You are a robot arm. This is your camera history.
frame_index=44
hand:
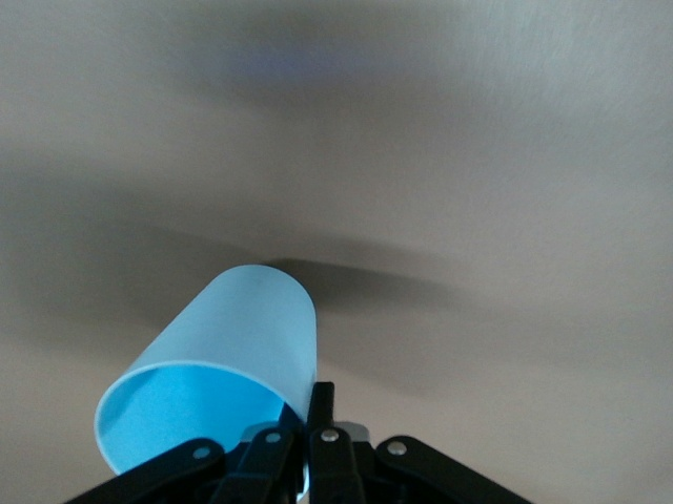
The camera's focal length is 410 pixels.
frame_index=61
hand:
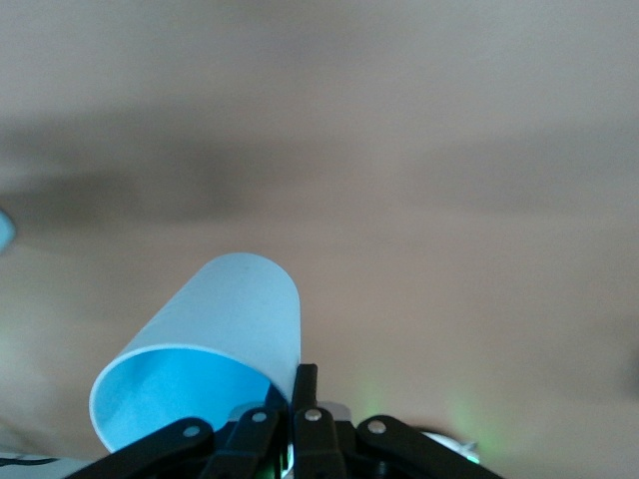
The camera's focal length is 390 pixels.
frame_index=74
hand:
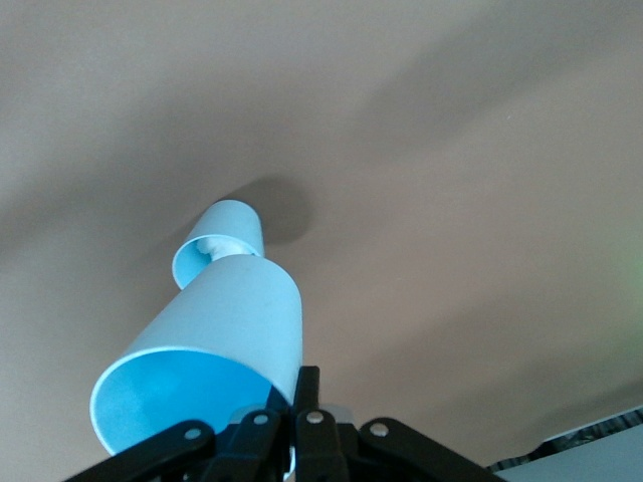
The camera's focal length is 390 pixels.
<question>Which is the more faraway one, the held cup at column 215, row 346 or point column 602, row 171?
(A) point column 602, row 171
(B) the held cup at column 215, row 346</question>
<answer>(A)</answer>
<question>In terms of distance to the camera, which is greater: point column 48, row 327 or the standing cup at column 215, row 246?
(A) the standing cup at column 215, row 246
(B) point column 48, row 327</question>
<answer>(B)</answer>
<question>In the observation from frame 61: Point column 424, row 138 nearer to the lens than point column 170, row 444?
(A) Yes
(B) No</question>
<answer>(B)</answer>
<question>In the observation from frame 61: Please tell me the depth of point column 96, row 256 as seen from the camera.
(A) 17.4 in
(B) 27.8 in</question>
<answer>(A)</answer>
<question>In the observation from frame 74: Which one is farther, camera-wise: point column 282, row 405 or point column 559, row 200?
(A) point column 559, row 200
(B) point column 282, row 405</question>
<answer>(A)</answer>
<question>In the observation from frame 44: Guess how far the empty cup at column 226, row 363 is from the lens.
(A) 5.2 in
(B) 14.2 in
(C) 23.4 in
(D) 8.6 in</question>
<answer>(A)</answer>
